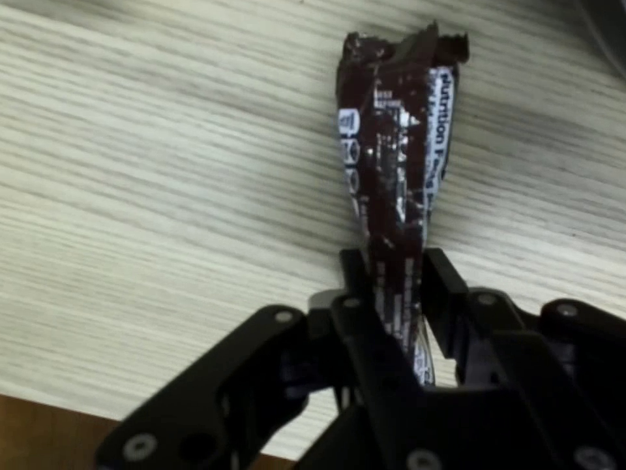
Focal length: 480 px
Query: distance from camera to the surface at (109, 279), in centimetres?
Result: It's 18.4 cm away.
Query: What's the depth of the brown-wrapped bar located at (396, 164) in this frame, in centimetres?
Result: Estimated at 13.1 cm.
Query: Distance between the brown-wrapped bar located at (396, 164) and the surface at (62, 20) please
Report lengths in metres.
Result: Roughly 0.113 m.
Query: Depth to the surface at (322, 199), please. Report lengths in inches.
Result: I'd say 6.7 in.
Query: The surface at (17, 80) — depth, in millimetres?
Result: Estimated at 154 mm.
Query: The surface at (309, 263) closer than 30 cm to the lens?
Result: yep
